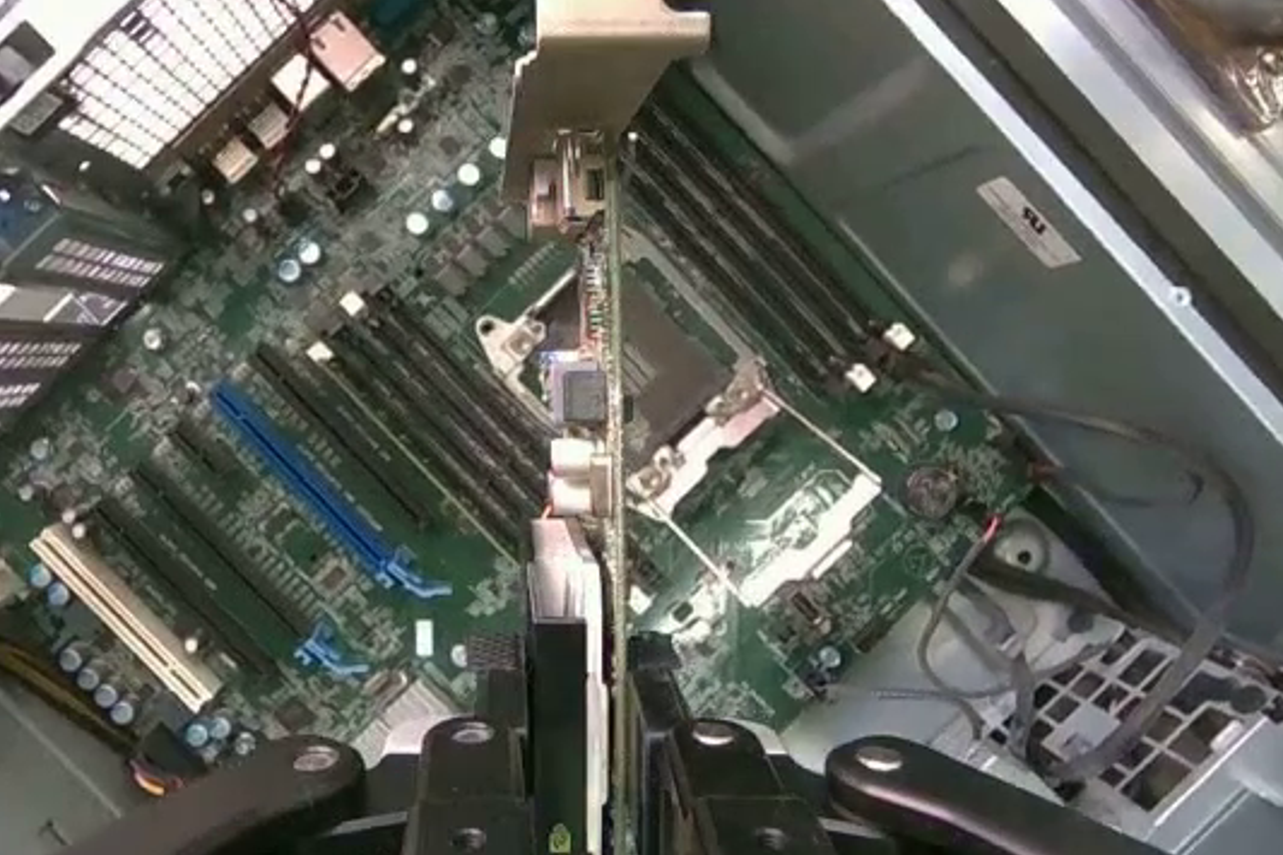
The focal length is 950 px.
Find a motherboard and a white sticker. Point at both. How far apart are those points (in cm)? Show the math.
Motherboard: pixel (265, 514), depth: about 35.2 cm
White sticker: pixel (1031, 225), depth: about 24.4 cm
Gap in the image plane: about 24.5 cm
Depth gap = 35.2 - 24.4 = 10.8 cm
Total distance = sqrt(gap in the image plane^2 + depth gap^2) = sqrt(24.5^2 + 10.8^2) = 26.8 cm
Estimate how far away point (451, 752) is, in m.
0.10
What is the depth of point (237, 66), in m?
0.30
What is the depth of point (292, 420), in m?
0.35
